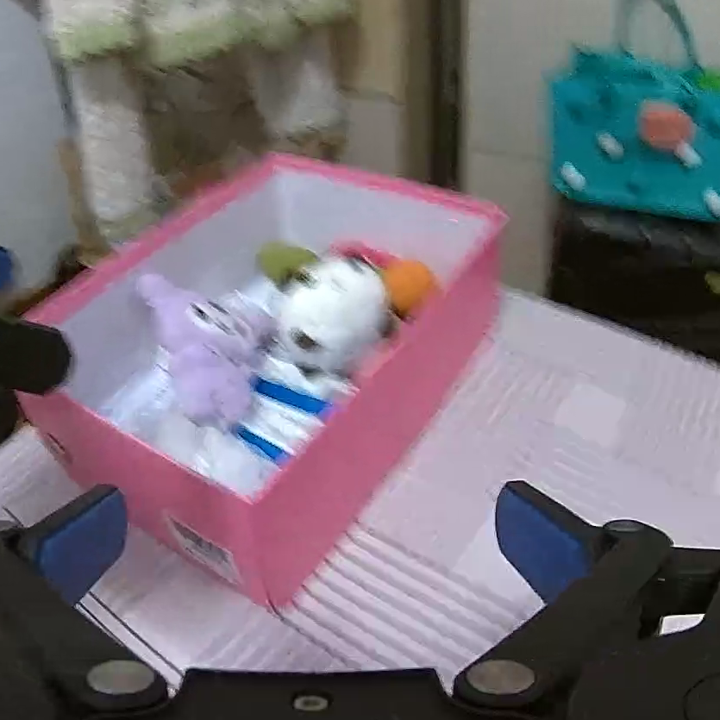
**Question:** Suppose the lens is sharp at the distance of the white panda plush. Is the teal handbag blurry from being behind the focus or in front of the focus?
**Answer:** Behind the focus.

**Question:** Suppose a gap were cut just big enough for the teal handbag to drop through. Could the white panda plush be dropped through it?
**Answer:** Yes.

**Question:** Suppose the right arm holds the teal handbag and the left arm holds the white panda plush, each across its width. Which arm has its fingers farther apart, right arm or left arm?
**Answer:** Right arm.

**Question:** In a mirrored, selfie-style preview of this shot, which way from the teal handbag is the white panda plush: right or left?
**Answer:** Right.

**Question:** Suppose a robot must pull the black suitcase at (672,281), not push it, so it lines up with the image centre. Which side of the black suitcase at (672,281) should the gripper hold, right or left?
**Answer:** Left.

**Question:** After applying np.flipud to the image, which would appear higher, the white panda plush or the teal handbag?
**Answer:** The white panda plush.

